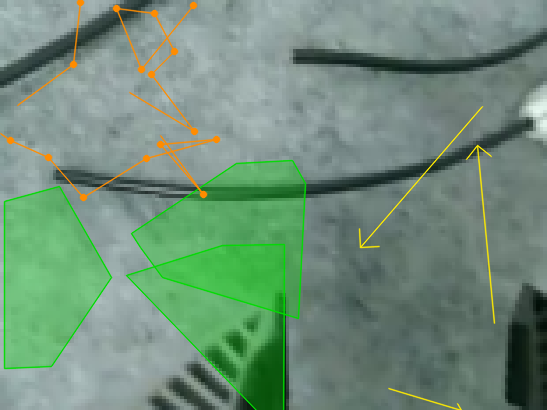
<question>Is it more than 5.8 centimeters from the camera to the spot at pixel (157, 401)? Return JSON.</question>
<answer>{"result": true}</answer>
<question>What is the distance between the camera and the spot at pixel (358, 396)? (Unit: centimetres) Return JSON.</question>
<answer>{"result_cm": 19.6}</answer>
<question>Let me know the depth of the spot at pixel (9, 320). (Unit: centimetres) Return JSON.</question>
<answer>{"result_cm": 19.5}</answer>
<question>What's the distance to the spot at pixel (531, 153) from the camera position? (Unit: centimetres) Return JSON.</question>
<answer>{"result_cm": 20.8}</answer>
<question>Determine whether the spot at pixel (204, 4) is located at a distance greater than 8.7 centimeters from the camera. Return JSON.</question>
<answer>{"result": true}</answer>
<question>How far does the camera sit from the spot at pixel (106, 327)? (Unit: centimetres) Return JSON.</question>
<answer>{"result_cm": 19.5}</answer>
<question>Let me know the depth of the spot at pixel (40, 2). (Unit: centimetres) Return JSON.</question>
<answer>{"result_cm": 20.8}</answer>
